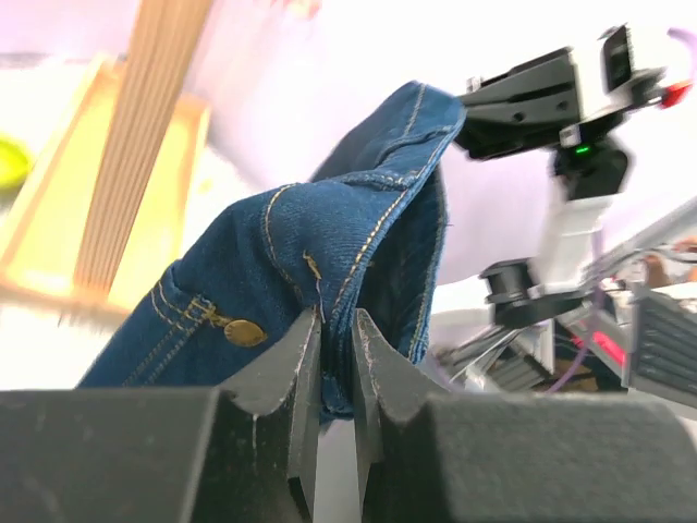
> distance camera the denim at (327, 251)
5.6 inches
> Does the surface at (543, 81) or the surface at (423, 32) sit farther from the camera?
the surface at (423, 32)
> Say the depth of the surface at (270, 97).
35.0 inches
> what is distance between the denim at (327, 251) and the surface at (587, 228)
19.7 inches
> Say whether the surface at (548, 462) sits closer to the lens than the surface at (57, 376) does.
yep
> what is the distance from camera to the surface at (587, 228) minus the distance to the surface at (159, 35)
7.7 inches
